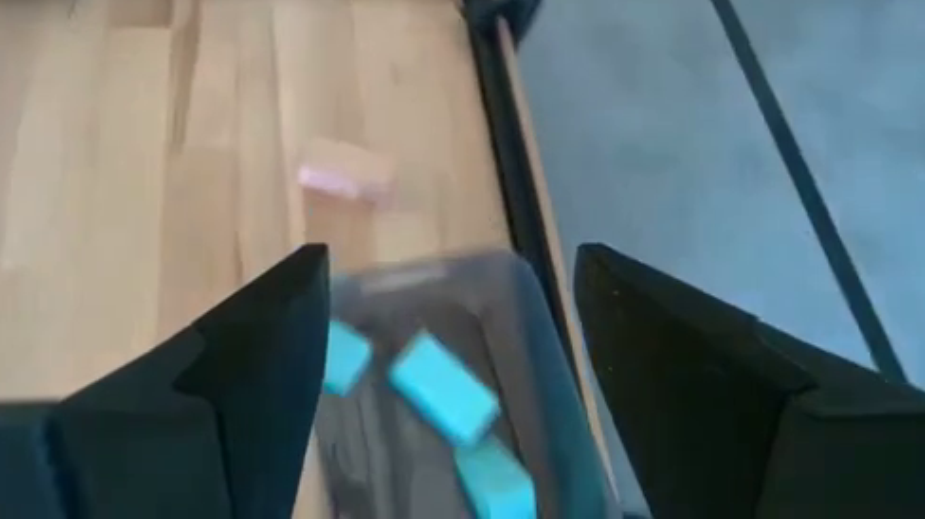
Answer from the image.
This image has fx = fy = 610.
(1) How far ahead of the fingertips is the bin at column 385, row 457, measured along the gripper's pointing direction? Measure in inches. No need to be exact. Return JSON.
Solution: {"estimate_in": 8}
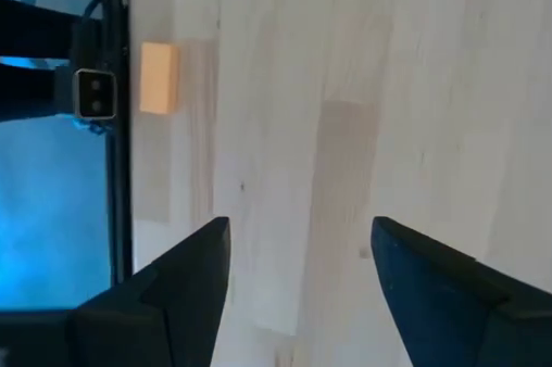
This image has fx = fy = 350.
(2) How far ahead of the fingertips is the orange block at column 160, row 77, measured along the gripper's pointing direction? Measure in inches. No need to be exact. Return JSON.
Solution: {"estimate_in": 9}
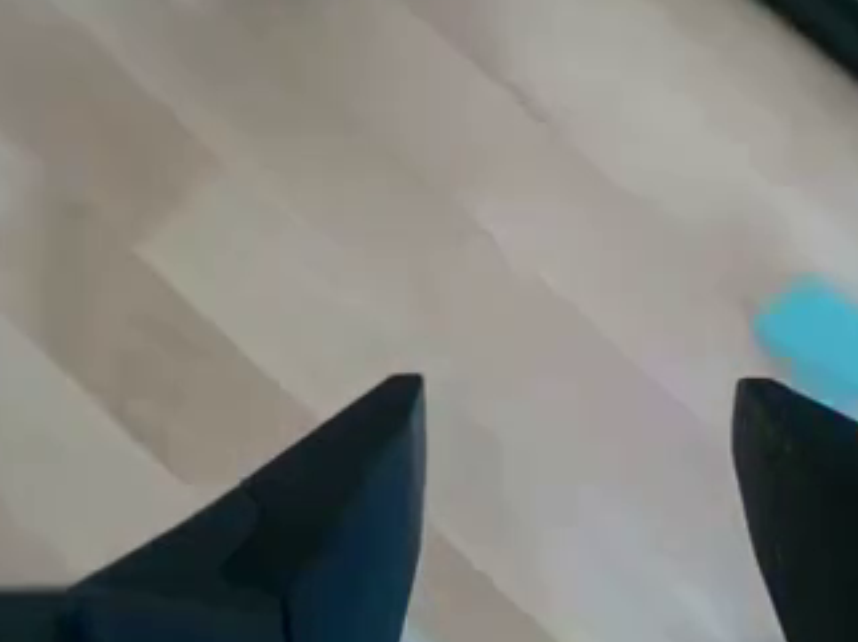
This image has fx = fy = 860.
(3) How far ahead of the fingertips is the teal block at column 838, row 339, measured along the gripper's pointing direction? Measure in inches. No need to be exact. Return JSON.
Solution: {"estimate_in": 8}
